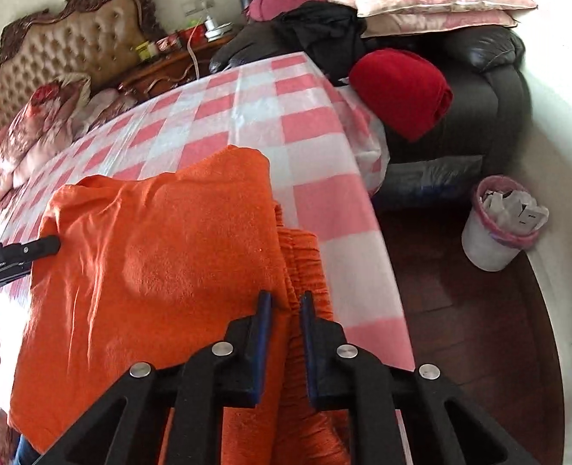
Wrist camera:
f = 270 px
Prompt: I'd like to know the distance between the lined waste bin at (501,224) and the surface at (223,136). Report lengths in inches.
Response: The distance is about 26.8 inches.

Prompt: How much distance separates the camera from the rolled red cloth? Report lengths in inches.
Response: About 17.0 inches.

